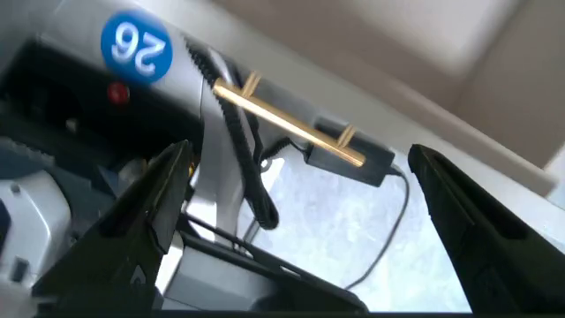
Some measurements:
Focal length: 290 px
Q: Tell me which of pixel (x=316, y=292) and pixel (x=128, y=77) is more distant from the lens.
Options: pixel (x=316, y=292) | pixel (x=128, y=77)
A: pixel (x=128, y=77)
Q: Which is nearer to the camera, would you say: pixel (x=534, y=26) or pixel (x=305, y=253)?
Options: pixel (x=305, y=253) | pixel (x=534, y=26)
A: pixel (x=534, y=26)
Q: Estimate depth: pixel (x=403, y=225).
Options: 230 mm | 779 mm | 424 mm
A: 779 mm
Q: For this image, determine the depth of pixel (x=140, y=64).
Options: 652 mm | 408 mm | 1041 mm | 1663 mm
A: 408 mm
Q: Given 190 mm, is pixel (x=194, y=125) nearer the camera than that?
Options: Yes | No
A: No
Q: Now find how far pixel (x=305, y=253) is from pixel (x=194, y=125).
Options: 1865 mm | 529 mm | 993 mm | 282 mm
A: 529 mm
Q: How far is pixel (x=128, y=77) from pixel (x=534, y=26)?
Options: 479 mm | 900 mm
A: 479 mm
Q: Pixel (x=140, y=64) is how far from pixel (x=403, y=225)?
Options: 426 mm | 252 mm | 719 mm | 149 mm
A: 719 mm
